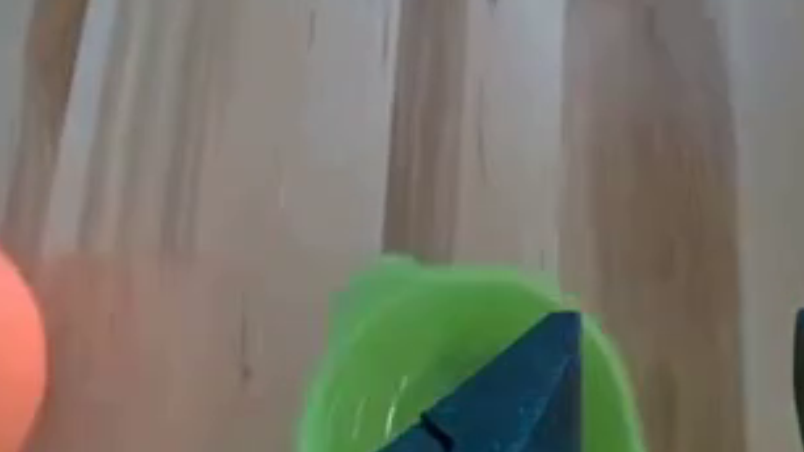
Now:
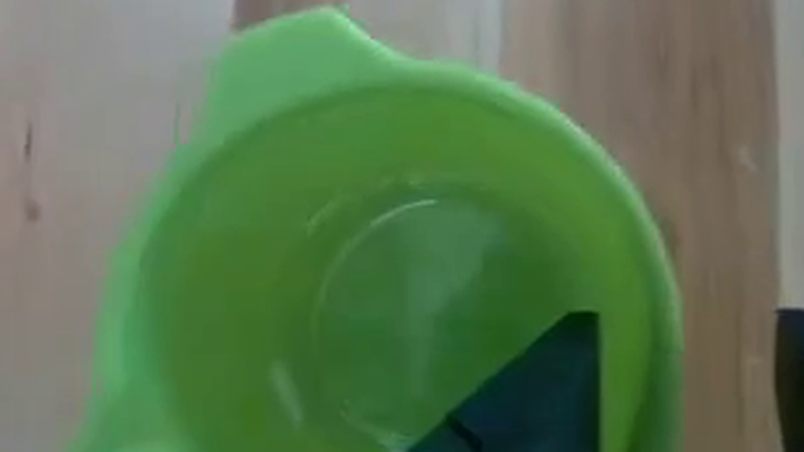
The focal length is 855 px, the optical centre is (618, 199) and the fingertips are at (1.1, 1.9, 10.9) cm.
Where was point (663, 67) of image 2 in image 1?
[666, 269]
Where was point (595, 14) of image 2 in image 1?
[619, 224]
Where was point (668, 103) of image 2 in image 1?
[669, 295]
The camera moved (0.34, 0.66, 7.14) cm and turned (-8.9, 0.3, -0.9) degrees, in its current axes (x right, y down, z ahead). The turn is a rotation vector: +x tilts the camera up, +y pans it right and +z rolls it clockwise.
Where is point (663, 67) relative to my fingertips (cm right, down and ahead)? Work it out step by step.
Match in image 1: (666, 269)
Lens distortion: small
Corrected for the turn = (666, 269) rotated by (8.9, -0.3, 0.9) degrees = (661, 137)
Parallax in y = 137 - 67 = 70 px
Pixels from centre = 137 - 199 = -62 px
Depth = (focal length × move down - pixels from centre × move ahead) / parallax = (855 × 0.66 - (-62) × 7.14) / 70 = (564.3 - (-442.68)) / 70 = 1006.98 / 70 = 14.4 cm
Right of the camera = (x - centre x) × depth / focal length = (663 - 618) × 14.4 / 855 = 0.8 cm
Down from the camera = (y - centre y) × depth / focal length = (67 - 199) × 14.4 / 855 = -2.2 cm
Offset = (right, down, depth) - fingertips = (0.8, -2.2, 14.4) - (1.1, 1.9, 10.9) = (-0.3, -4.1, 3.5) cm
Is that point where the fingertips would close? no
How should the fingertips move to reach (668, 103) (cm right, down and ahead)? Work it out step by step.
Match in image 1: (669, 295)
Lens distortion: small
Corrected for the turn = (669, 295) rotated by (8.9, -0.3, 0.9) degrees = (664, 163)
Parallax in y = 163 - 103 = 60 px
Pixels from centre = 163 - 199 = -36 px
Depth = (focal length × move down - pixels from centre × move ahead) / parallax = (855 × 0.66 - (-36) × 7.14) / 60 = (564.3 - (-257.04)) / 60 = 821.34 / 60 = 13.7 cm
Right of the camera = (x - centre x) × depth / focal length = (668 - 618) × 13.7 / 855 = 0.8 cm
Down from the camera = (y - centre y) × depth / focal length = (103 - 199) × 13.7 / 855 = -1.5 cm
Offset = (right, down, depth) - fingertips = (0.8, -1.5, 13.7) - (1.1, 1.9, 10.9) = (-0.3, -3.4, 2.8) cm
Is that point where the fingertips would close? no
